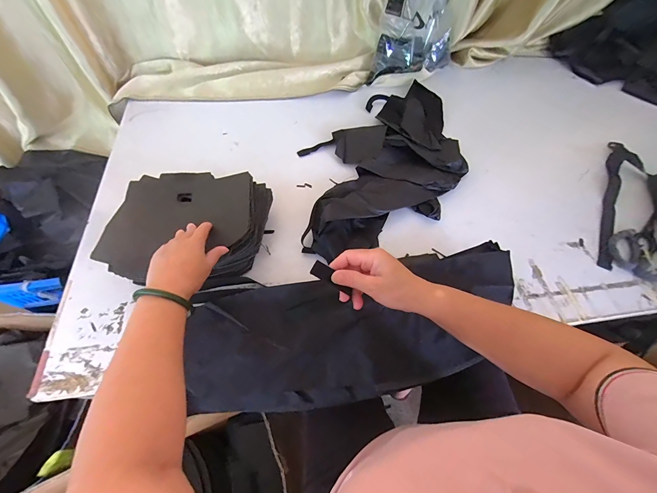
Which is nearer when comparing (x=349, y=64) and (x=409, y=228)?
(x=409, y=228)

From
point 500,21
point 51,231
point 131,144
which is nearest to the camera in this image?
point 131,144

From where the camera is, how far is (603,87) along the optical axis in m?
0.853

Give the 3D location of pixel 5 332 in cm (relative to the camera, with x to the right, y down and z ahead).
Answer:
(-90.0, 23.9, 82.0)

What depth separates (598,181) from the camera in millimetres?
660

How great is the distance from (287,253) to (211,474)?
0.627 meters

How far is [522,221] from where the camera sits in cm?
61.3

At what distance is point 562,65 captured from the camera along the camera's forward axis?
91.0 cm

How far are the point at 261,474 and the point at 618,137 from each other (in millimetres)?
1299

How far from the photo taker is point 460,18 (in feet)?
2.603

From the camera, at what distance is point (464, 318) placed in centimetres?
35.5

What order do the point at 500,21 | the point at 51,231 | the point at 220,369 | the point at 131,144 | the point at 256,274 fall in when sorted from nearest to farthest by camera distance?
the point at 220,369
the point at 256,274
the point at 131,144
the point at 51,231
the point at 500,21

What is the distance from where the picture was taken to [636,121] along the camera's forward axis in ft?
2.610

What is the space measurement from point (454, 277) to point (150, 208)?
544 mm

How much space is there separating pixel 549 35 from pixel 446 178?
2.474 feet

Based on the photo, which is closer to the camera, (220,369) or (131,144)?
(220,369)

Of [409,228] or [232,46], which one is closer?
[409,228]

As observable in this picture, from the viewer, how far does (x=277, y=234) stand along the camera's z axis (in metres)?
0.600

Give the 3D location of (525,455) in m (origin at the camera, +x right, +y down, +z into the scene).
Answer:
(0.153, 0.163, 0.228)

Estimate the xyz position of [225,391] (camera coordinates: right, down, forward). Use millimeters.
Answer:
(-159, 224, 453)

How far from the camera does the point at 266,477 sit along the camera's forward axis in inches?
29.35

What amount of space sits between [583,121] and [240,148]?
96.5 centimetres

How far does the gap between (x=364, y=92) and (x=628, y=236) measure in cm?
68.3
